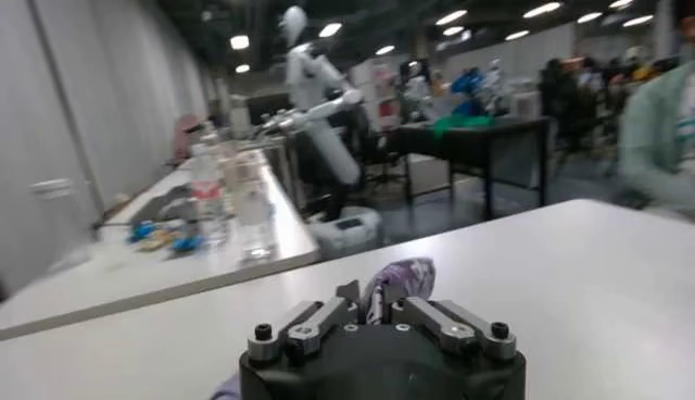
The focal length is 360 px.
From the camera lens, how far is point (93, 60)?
3.038 meters

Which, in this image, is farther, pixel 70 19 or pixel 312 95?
pixel 70 19

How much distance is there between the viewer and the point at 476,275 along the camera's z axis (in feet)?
1.742

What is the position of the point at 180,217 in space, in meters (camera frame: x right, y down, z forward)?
(-0.491, 0.042, 1.026)

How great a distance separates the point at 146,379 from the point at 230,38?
6276 millimetres

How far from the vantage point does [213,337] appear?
0.472 metres

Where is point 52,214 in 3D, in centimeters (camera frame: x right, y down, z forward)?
(-65.8, 2.5, 77.8)

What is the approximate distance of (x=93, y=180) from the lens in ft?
8.756

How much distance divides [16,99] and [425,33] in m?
5.306

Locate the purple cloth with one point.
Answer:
[401,282]

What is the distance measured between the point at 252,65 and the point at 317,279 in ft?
19.679

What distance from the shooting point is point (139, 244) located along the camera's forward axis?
0.874 metres

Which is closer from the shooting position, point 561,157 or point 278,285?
point 278,285

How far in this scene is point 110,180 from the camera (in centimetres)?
291.6

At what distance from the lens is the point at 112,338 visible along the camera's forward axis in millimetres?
496

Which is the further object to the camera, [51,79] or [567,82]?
[567,82]

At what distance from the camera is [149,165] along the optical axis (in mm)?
3860

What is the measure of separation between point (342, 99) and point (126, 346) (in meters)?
1.733
